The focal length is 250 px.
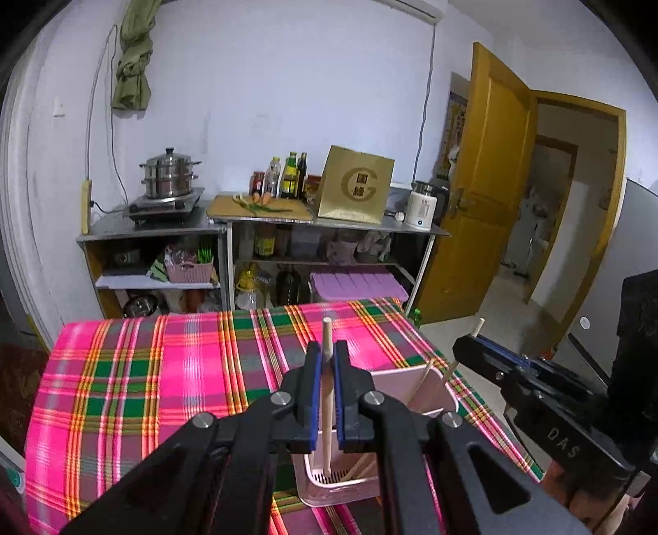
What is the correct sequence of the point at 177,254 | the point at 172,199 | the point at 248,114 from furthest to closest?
the point at 248,114
the point at 177,254
the point at 172,199

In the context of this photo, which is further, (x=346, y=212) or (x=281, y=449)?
(x=346, y=212)

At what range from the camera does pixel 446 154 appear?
56.41 inches

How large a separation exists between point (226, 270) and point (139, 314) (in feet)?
1.951

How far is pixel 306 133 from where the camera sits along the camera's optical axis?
4.013ft

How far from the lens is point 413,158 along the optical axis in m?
1.448

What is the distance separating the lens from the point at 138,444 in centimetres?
20.8

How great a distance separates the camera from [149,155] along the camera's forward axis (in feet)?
3.325

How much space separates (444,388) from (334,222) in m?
0.924

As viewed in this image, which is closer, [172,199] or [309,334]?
[309,334]

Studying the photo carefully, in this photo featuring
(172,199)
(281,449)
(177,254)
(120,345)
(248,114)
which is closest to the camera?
(281,449)

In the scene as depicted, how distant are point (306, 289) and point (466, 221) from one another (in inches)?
42.65

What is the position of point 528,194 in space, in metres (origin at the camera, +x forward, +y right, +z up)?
(2.589, 2.910, 1.263)

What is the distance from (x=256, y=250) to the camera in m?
1.362

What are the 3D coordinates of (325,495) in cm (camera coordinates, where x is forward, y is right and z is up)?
(18.6, 0.0, -21.3)

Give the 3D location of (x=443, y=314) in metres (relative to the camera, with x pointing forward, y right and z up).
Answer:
(1.720, 0.871, -0.234)

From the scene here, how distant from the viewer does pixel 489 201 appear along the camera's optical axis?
132.9cm

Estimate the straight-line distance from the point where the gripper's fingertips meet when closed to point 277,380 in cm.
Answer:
27.2

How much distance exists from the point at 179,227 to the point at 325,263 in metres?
0.837

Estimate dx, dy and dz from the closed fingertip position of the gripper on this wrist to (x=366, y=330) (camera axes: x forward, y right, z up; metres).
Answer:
(0.370, 0.084, -0.062)

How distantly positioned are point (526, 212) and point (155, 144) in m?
4.251

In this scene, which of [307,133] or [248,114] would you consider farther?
[307,133]

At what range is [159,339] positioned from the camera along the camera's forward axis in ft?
1.225

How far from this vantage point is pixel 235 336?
1.401 ft

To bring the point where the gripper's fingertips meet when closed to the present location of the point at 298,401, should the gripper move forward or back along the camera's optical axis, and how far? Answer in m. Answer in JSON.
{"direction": "back", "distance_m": 0.052}

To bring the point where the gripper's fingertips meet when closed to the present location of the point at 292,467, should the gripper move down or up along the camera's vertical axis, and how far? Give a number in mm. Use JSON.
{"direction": "down", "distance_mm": 190}

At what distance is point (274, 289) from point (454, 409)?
143.6 centimetres
